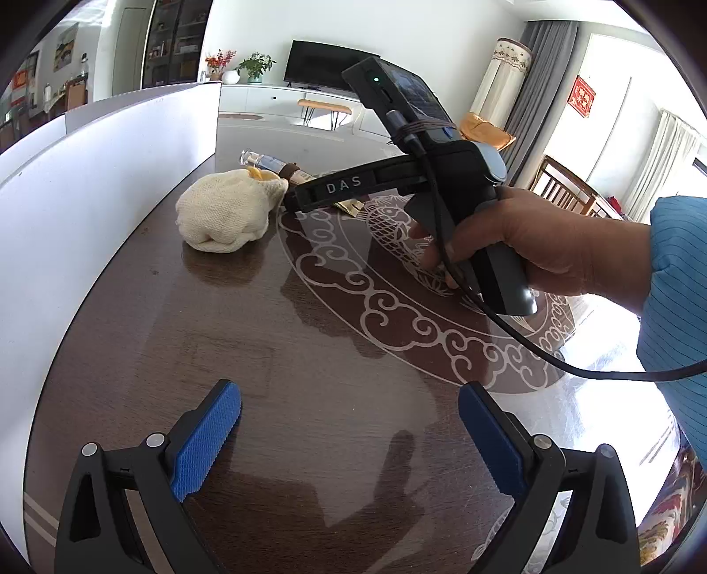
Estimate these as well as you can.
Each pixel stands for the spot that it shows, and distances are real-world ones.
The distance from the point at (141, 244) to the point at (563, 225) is 11.5 inches.
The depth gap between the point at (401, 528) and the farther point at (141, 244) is 2.7 inches.
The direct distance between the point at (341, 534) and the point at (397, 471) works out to 1.6 inches.
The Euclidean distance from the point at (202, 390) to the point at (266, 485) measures 2.1 inches.
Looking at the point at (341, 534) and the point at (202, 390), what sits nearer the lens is the point at (341, 534).
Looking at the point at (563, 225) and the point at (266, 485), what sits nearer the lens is the point at (266, 485).
